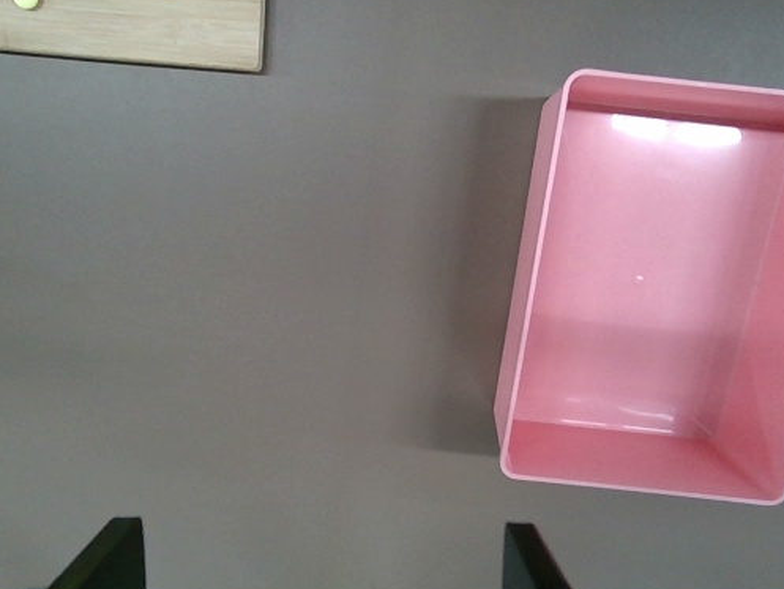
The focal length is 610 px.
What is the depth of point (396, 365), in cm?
58.8
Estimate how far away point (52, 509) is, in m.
0.64
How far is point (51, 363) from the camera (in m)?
0.60
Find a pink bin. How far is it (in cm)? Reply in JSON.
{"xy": [698, 223], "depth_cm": 54.4}
